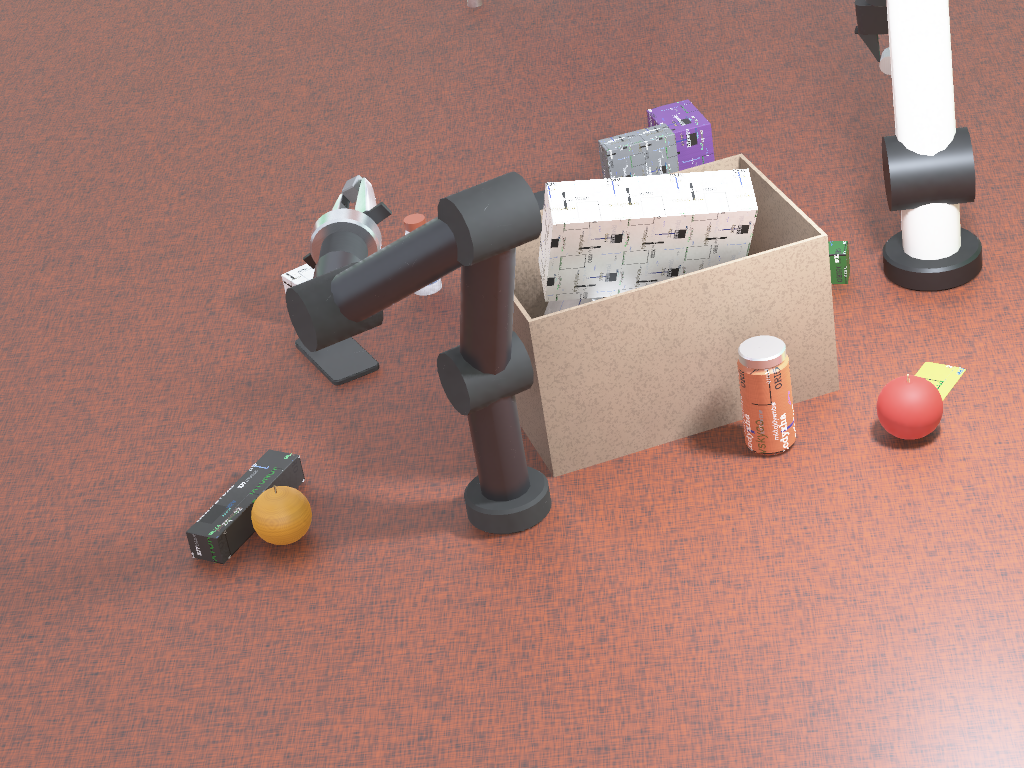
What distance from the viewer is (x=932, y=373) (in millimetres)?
2719

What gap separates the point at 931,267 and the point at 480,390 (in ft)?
2.423

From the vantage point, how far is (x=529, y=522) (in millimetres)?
2554

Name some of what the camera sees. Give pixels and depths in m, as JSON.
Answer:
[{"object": "phone", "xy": [341, 361], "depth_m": 2.939}, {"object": "jar", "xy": [766, 395], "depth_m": 2.568}]

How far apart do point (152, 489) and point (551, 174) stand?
2.975 ft

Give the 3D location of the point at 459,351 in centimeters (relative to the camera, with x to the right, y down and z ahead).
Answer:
(-5.9, -3.7, 246.7)

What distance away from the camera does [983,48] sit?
350.6 centimetres

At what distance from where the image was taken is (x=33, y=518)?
273.6 cm

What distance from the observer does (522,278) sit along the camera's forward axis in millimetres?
2801

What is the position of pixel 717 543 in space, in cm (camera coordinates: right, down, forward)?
(23.4, 18.2, 248.6)

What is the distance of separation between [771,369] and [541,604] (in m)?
0.396

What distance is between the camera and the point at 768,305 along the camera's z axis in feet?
8.616

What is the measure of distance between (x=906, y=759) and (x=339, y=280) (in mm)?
799

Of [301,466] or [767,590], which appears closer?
[767,590]

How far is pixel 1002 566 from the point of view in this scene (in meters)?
2.376

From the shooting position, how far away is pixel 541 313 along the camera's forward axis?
2.834m

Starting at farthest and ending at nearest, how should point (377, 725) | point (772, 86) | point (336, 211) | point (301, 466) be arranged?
1. point (772, 86)
2. point (301, 466)
3. point (336, 211)
4. point (377, 725)

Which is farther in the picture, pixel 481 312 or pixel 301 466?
pixel 301 466
